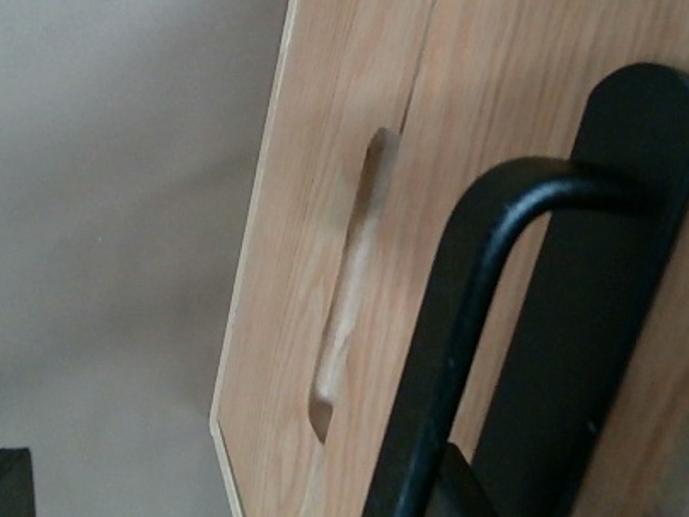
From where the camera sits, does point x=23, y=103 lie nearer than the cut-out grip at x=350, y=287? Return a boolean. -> false
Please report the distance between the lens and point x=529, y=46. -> Maybe 0.156 meters.
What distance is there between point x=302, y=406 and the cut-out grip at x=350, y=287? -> It's about 0.063 meters.
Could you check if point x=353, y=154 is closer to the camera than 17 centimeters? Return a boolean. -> false
